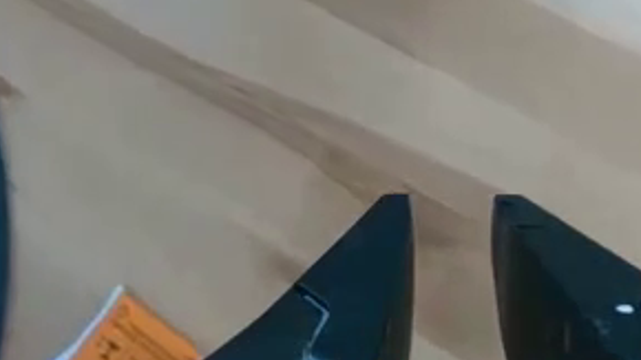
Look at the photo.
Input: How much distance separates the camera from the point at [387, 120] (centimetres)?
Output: 26.9 cm
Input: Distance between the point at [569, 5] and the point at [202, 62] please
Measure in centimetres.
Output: 14.6 cm
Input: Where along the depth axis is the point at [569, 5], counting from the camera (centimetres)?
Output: 27.0 cm
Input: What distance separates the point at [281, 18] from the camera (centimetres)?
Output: 28.6 cm
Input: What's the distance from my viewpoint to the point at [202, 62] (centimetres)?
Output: 28.6 cm
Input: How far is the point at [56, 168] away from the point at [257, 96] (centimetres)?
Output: 8.0 cm
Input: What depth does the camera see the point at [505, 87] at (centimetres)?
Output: 26.6 cm
